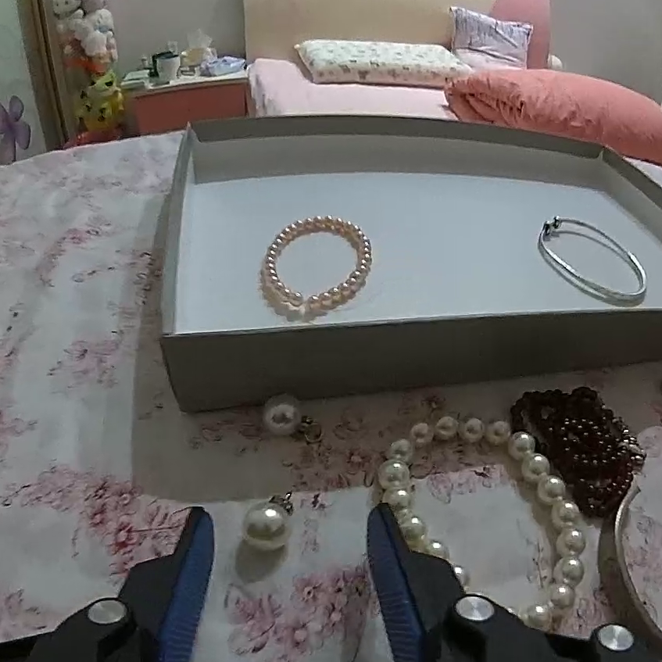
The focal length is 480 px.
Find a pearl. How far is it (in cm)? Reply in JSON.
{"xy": [268, 526], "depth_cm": 12.6}
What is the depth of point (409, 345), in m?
0.15
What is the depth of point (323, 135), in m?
0.28
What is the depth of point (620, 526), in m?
0.12
